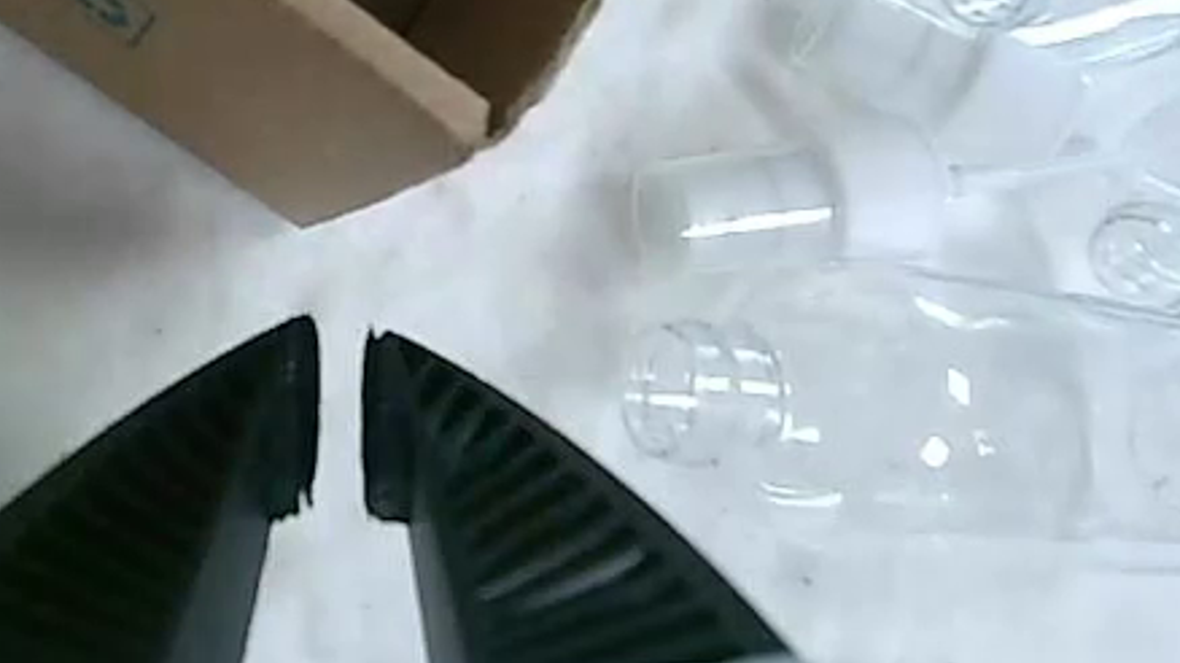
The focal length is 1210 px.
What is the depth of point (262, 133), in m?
0.157
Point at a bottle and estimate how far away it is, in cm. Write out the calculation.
Position in the image: (901, 400)
Opposite edges: (935, 533), (944, 277)
Span in pixels = sqrt((944 - 935)^2 + (533 - 277)^2) = 256 px
Physical span ≈ 4.5 cm
Distance from the camera = focal length * physical span / span in pixels = 1210 * 4.5 / 256 = 21.3 cm
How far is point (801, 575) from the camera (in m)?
0.202
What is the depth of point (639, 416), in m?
0.197
